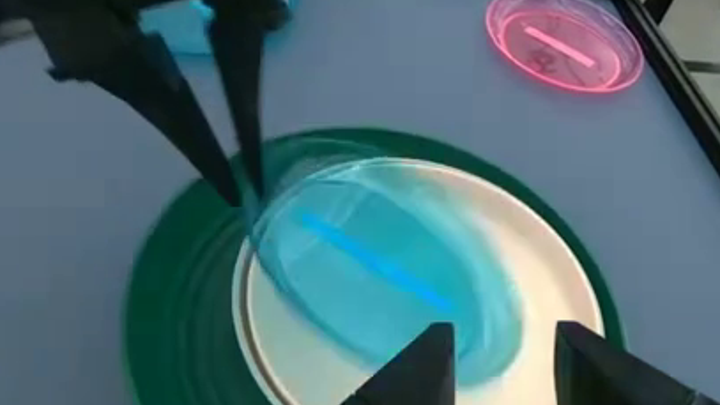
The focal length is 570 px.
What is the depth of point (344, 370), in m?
0.258
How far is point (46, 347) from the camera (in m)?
0.284
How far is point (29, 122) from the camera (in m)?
0.365
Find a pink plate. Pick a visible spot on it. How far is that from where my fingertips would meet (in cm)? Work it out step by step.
Where the fingertips would meet: at (501, 345), depth ≈ 10.9 cm
Pink plate: at (559, 38), depth ≈ 56.1 cm
Ahead = object depth - fingertip depth = 56.1 - 10.9 = 45.2 cm
Right of the fingertips ≈ 10.2 cm
Down from the fingertips ≈ -22.5 cm
Total distance = sqrt(ahead^2 + right^2 + down^2) = sqrt(45.2^2 + 10.2^2 + (-22.5)^2) = 51.5 cm
